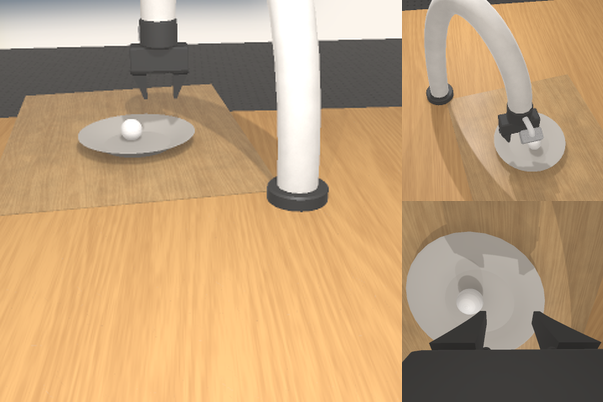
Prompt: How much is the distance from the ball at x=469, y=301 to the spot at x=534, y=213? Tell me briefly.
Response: They're about 14.4 centimetres apart.

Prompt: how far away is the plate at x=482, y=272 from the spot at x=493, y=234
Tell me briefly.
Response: Roughly 5.6 centimetres.

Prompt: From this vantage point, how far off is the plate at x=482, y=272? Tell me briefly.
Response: The camera is 16.3 centimetres from the plate at x=482, y=272.

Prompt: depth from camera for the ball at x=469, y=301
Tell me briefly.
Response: Maybe 14.2 centimetres.

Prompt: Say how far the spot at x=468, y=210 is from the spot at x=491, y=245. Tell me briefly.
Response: Roughly 5.5 centimetres.

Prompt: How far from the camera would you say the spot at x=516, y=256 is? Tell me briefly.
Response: Estimated at 13.6 centimetres.

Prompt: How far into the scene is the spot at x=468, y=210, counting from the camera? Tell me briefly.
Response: Approximately 13.5 centimetres.

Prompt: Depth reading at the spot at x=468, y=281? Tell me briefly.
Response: Around 16.8 centimetres.

